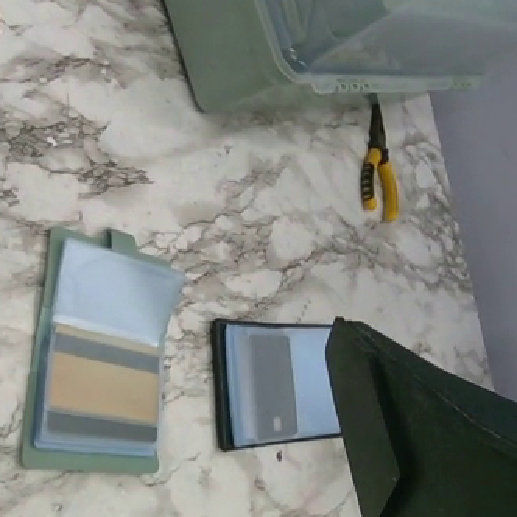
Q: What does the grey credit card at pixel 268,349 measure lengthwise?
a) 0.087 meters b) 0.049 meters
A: a
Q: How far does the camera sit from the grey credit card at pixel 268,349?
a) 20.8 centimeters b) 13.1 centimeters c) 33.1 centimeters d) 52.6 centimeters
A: d
